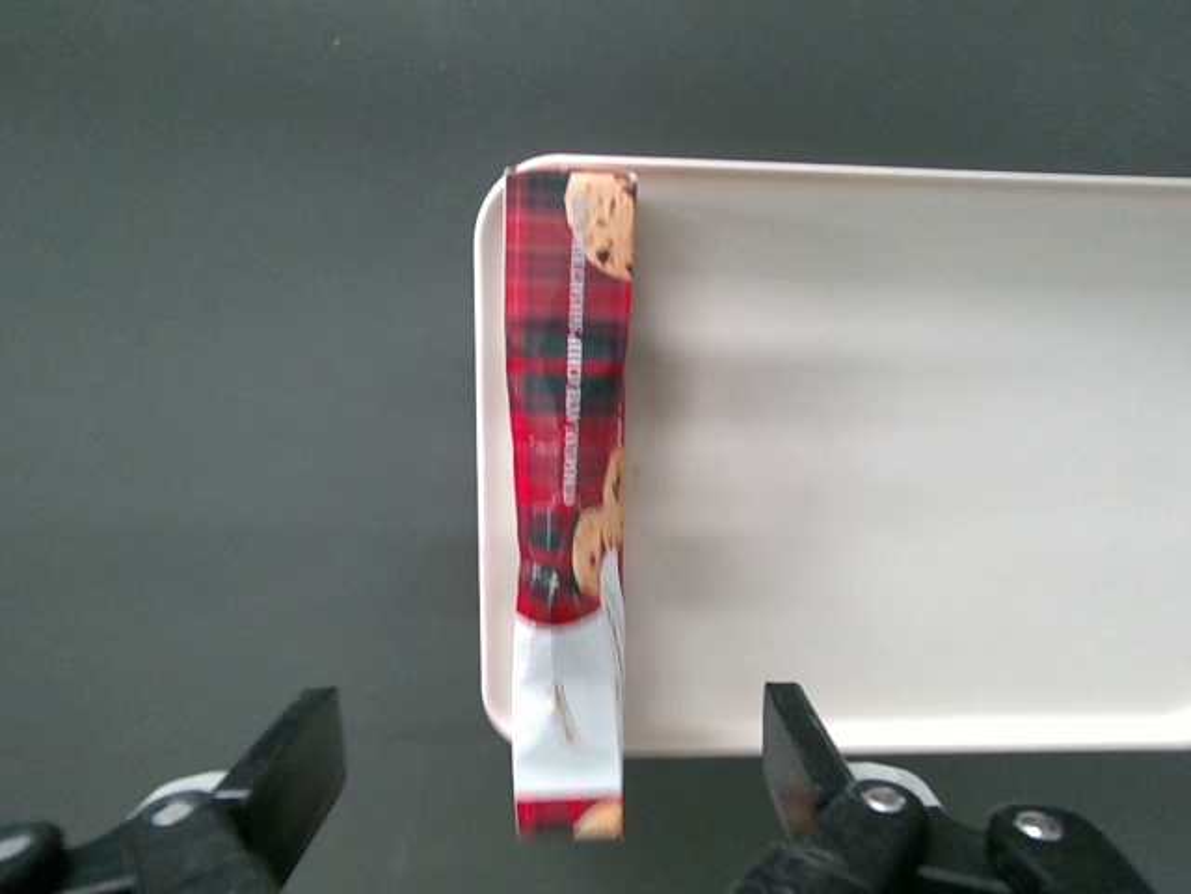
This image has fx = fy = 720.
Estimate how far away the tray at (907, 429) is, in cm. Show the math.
Physical size ≈ 27.4 cm
Edges: (858, 168), (858, 753)
Size in pixels = 753 - 168 = 585 px
Depth = focal length × physical size / size in pixels = 720 × 27.4 / 585 = 33.7 cm
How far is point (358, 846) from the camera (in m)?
0.36
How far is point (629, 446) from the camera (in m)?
0.32
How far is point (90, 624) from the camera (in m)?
0.33
